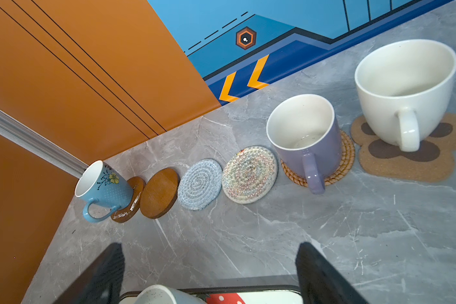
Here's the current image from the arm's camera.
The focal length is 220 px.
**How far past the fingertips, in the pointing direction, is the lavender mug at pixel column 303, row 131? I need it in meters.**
0.238 meters

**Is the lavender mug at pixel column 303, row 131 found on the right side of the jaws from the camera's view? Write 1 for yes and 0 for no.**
1

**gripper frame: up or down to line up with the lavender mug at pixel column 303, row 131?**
Down

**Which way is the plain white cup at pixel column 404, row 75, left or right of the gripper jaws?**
Right

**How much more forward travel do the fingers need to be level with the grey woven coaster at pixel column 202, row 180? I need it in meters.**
0.288 meters

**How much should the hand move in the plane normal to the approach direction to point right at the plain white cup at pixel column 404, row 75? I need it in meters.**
0.235 meters to the right / 0.024 meters up

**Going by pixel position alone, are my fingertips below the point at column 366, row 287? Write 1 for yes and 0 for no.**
0

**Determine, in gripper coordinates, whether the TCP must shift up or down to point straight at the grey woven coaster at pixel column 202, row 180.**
Down

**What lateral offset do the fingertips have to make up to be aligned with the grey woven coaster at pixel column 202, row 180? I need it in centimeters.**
1.8 centimeters to the left

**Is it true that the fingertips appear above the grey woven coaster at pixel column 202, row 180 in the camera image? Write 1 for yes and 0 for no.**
0

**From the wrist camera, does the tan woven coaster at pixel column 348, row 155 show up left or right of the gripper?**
Right

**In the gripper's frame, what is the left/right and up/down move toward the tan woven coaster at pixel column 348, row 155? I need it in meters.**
0.198 meters to the right / 0.084 meters down

